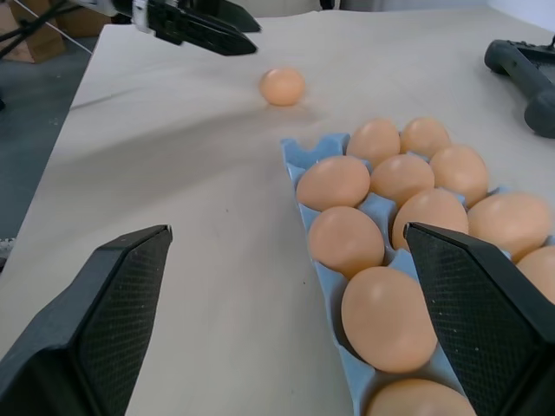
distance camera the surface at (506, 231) 218 mm
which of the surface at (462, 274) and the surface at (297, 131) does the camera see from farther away the surface at (297, 131)
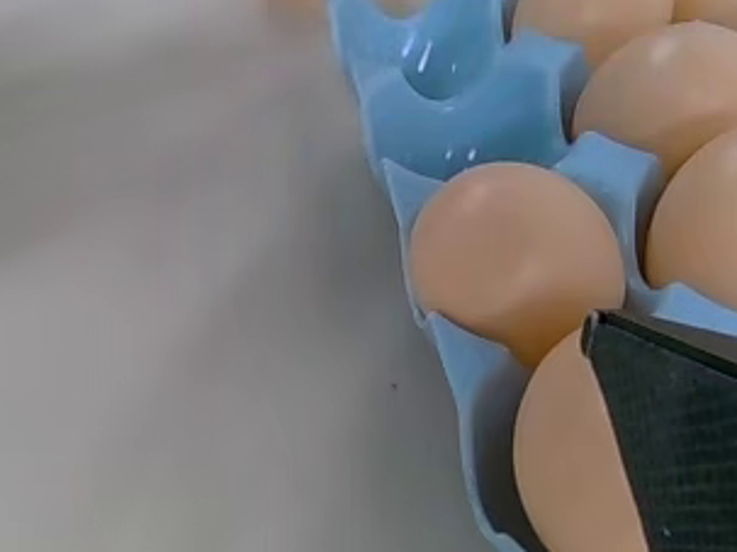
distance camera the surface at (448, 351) 190 mm
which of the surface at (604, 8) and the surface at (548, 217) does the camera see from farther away the surface at (604, 8)
